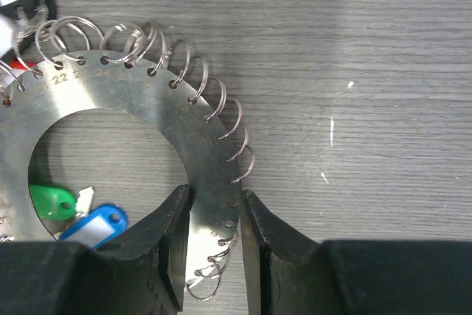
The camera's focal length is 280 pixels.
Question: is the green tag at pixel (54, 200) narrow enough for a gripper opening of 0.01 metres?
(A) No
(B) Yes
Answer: (A) No

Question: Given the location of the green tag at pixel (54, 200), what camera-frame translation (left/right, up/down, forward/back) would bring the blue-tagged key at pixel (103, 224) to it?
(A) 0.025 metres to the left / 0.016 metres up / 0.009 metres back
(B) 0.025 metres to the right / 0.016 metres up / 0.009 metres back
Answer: (A) 0.025 metres to the left / 0.016 metres up / 0.009 metres back

